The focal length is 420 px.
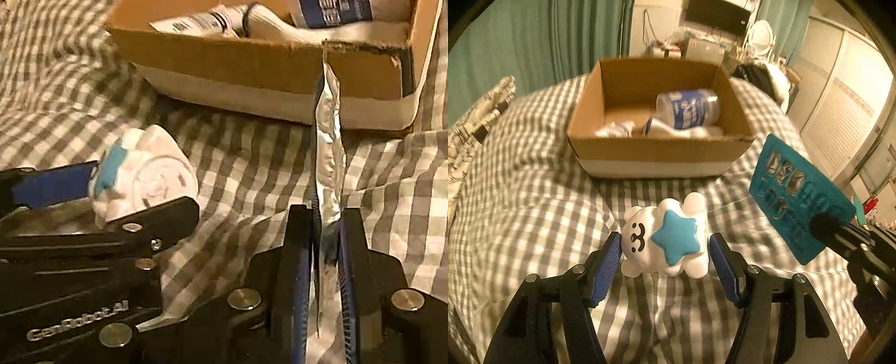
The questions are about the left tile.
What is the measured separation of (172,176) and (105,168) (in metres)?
0.031

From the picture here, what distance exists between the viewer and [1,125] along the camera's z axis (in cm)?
31.5

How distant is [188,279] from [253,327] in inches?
7.19

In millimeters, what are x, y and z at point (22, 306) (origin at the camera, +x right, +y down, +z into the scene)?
(-56, 35, 100)

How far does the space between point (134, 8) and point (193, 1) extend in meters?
0.080

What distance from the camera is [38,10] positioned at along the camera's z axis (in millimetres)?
429

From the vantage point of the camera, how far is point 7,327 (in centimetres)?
9.6

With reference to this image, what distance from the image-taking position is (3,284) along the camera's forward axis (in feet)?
0.354

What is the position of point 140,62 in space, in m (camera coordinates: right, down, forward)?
(-0.066, -0.087, 0.303)

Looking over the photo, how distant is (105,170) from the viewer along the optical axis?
18.1cm

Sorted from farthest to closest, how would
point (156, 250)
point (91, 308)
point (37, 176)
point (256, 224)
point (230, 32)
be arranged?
point (230, 32), point (256, 224), point (37, 176), point (156, 250), point (91, 308)

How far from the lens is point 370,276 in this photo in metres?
0.085

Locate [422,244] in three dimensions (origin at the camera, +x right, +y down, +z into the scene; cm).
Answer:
(9.5, 3.3, 18.6)

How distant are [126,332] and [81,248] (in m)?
0.069

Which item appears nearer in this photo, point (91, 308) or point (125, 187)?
point (91, 308)

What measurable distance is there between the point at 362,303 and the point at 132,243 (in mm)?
94

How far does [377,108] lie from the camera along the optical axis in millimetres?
242

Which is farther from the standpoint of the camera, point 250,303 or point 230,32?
point 230,32

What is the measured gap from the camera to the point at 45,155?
0.288 meters

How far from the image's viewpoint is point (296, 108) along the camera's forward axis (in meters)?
0.272

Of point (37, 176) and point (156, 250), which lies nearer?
point (156, 250)

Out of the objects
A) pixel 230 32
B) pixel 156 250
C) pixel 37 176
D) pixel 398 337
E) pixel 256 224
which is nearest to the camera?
pixel 398 337

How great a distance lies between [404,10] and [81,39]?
0.967 feet
